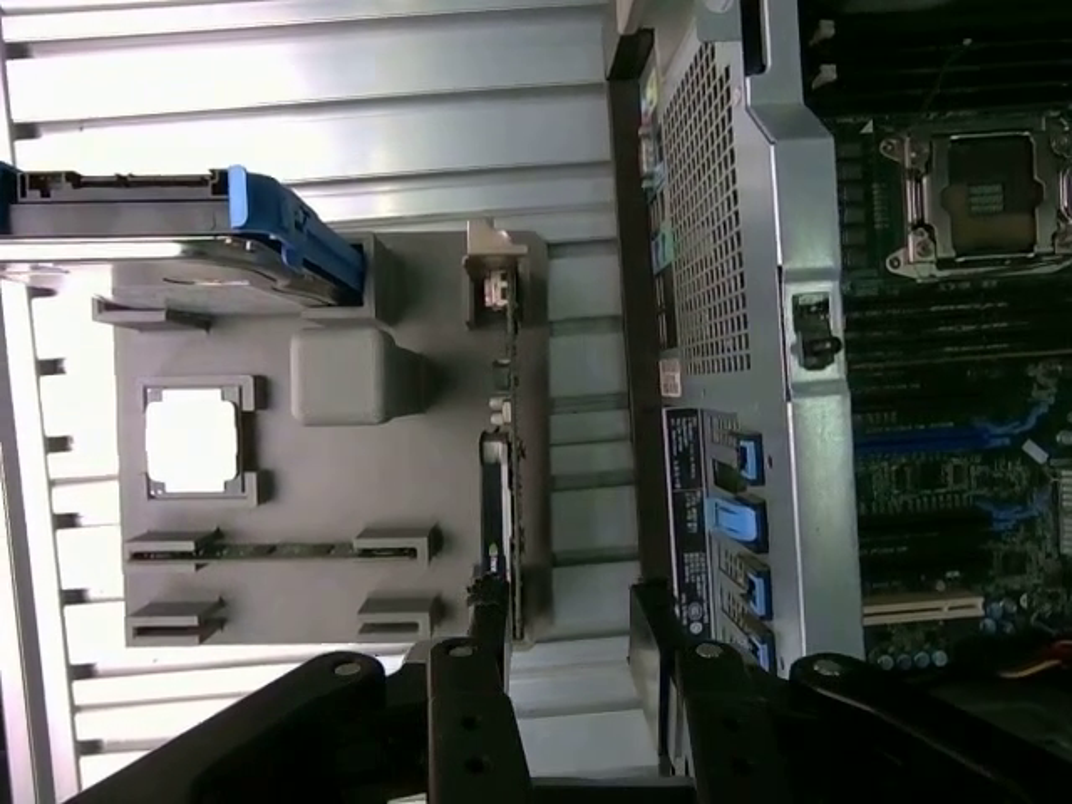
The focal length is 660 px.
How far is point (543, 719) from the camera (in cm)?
34.8
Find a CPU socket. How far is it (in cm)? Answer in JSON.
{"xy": [989, 191], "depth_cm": 31.7}
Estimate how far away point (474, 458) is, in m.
0.335
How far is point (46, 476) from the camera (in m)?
0.338
